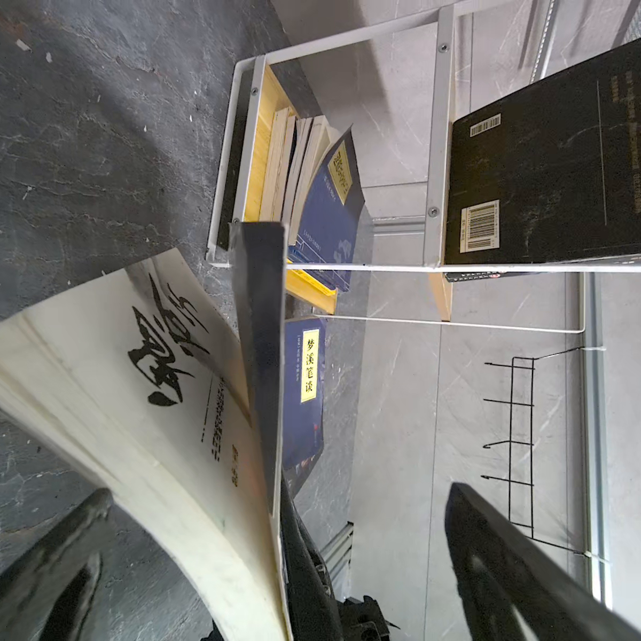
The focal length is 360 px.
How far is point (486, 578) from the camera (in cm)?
7.7
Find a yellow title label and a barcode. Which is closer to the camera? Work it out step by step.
Yellow title label: at (310, 337), depth ≈ 48.7 cm
Barcode: at (481, 219), depth ≈ 29.7 cm
Depths: 29.7 < 48.7
Closer: barcode
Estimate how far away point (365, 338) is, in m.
0.981
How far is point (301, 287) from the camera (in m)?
0.465
